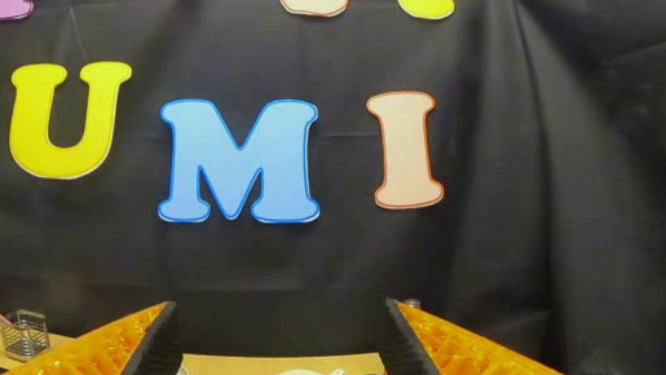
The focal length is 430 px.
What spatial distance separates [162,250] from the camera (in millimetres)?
873

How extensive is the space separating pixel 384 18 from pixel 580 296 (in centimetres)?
88.8

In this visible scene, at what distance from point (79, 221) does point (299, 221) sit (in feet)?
1.693

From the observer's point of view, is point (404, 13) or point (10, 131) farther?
point (404, 13)

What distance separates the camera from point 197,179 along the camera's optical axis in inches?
35.27

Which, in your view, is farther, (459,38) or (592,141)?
(459,38)

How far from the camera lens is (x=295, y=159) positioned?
93.4 cm

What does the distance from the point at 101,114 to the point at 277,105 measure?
0.426 metres

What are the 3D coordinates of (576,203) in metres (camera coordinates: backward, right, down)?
(-0.774, 0.514, 0.056)

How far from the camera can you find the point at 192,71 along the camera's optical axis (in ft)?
2.977

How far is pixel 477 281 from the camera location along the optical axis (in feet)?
3.081

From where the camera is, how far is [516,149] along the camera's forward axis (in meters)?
0.951

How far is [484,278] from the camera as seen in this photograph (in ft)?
3.069

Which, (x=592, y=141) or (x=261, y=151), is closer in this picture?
(x=592, y=141)

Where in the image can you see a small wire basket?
(25, 334)

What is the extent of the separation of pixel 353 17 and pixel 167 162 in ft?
2.039

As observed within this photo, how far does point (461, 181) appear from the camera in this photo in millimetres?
991

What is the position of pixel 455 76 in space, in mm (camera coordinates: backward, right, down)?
(-1010, 325, -313)
